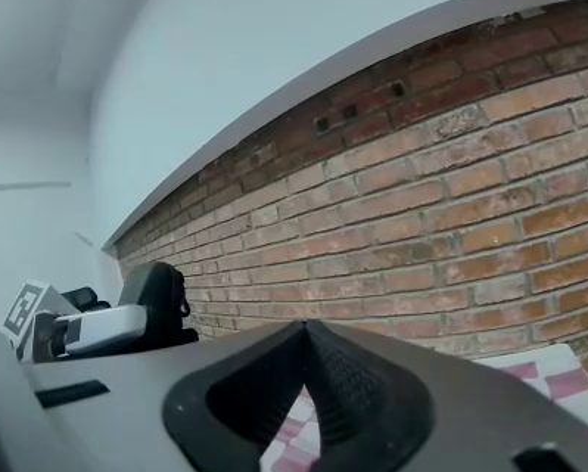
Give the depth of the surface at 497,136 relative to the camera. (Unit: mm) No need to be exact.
306 mm

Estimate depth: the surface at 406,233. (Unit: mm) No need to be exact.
447 mm

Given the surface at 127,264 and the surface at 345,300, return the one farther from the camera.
the surface at 127,264

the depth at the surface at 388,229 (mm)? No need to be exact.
469 mm

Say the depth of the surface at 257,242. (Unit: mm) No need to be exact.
710 mm

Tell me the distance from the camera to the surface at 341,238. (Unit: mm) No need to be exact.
539 mm

